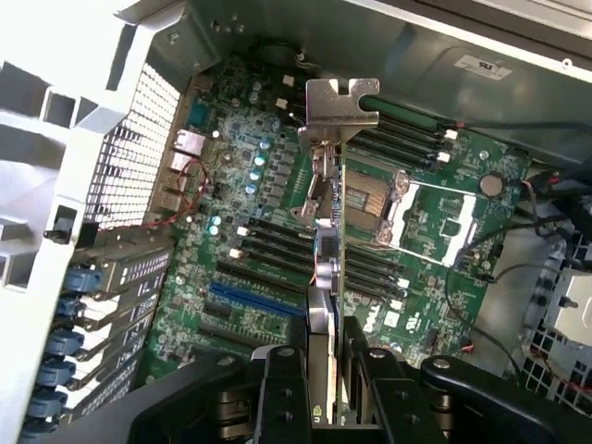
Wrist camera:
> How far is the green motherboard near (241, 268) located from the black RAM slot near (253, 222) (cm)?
~5 cm
